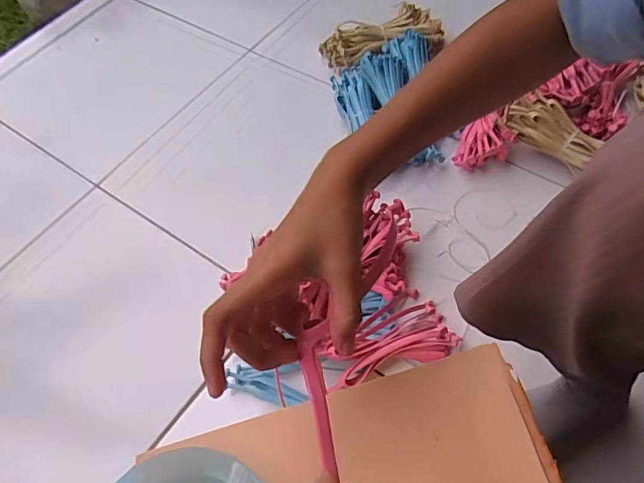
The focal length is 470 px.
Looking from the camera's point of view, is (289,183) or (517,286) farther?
(289,183)

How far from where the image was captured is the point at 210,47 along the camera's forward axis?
3.422ft

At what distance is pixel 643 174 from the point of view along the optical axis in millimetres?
238

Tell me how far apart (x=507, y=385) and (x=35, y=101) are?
1.09m

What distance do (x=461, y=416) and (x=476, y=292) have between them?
12.5 cm

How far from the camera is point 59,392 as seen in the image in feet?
2.67

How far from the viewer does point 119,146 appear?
1.16 metres

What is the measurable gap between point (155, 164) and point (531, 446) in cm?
78.0

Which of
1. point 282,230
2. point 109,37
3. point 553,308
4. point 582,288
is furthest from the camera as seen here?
point 109,37

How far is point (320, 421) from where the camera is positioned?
0.26m

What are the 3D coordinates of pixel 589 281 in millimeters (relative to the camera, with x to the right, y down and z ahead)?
(178, 27, 292)

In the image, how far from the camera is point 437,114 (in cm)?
30.2

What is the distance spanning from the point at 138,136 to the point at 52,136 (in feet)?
0.56

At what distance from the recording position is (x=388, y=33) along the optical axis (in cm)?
84.2

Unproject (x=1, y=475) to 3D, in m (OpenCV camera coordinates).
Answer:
(-0.485, 0.360, 0.760)

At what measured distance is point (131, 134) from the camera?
115.5 cm

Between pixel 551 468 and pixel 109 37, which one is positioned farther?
pixel 109 37

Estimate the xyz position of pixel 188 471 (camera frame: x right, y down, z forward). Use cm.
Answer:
(-8.8, 15.5, 32.1)

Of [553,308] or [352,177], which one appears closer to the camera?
[352,177]

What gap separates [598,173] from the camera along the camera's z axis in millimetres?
262

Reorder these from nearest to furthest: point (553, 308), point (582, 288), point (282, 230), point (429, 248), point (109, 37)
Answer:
point (282, 230) < point (582, 288) < point (553, 308) < point (429, 248) < point (109, 37)

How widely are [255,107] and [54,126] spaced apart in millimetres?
457

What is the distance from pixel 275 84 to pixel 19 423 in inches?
28.54
